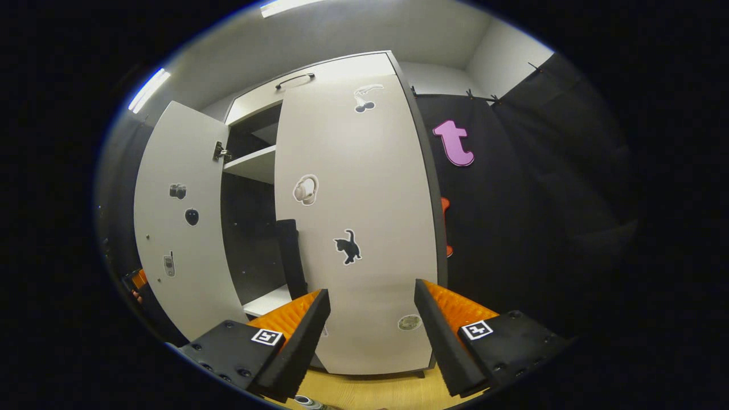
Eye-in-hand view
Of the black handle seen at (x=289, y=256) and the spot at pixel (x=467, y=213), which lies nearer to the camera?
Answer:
the black handle seen at (x=289, y=256)
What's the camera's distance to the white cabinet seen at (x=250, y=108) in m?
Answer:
around 0.361 m
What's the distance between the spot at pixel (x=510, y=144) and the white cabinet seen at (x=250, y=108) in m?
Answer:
around 1.140 m
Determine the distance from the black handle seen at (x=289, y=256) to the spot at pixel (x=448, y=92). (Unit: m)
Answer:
around 1.242 m
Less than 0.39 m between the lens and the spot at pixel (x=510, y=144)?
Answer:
no
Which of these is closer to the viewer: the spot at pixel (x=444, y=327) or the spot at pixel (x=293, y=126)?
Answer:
the spot at pixel (x=444, y=327)
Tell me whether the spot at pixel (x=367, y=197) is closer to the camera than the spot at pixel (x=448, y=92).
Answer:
yes
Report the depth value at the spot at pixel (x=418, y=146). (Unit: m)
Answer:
around 0.265 m
